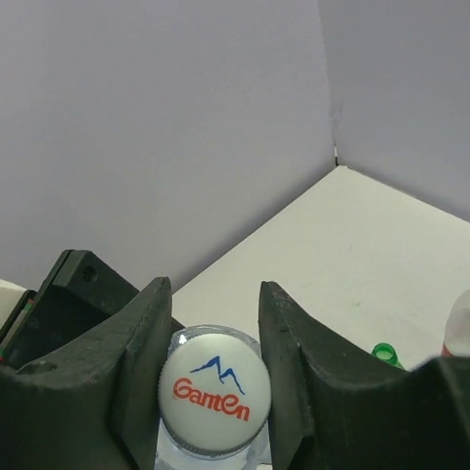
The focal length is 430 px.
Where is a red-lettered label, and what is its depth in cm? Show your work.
Position in the image: (221, 403)
Edge pixels: (173, 385), (249, 412)
Apparent span = sqrt((249 - 173)^2 + (412 - 385)^2) = 81 px
Actual span: about 2.1 cm
Depth = focal length * actual span / apparent span = 430 * 2.1 / 81 = 11.1 cm
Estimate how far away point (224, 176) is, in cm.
83.6
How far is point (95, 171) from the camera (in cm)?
66.5
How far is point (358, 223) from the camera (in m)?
0.89
